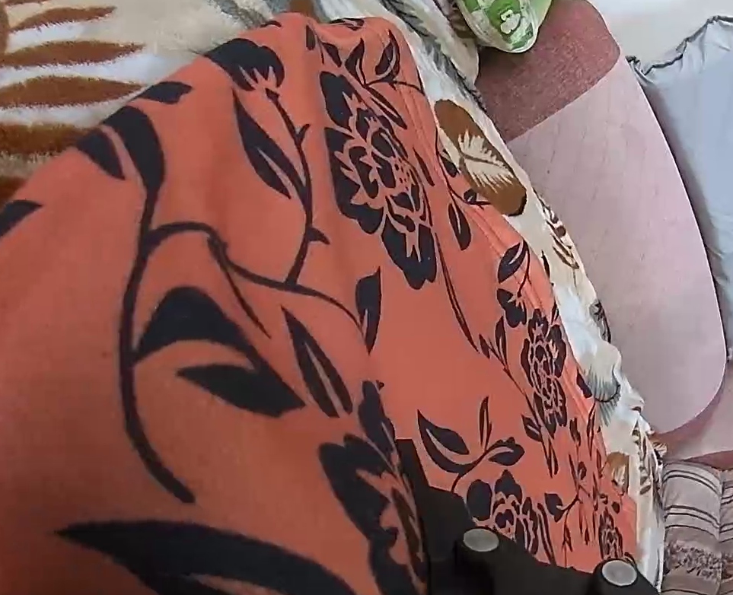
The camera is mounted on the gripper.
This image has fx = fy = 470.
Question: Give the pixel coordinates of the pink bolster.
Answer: x=635, y=237

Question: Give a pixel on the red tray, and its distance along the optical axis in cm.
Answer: I don't see a red tray.

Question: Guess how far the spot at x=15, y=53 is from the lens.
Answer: about 9.0 centimetres

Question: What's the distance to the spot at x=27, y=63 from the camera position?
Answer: about 9.2 centimetres

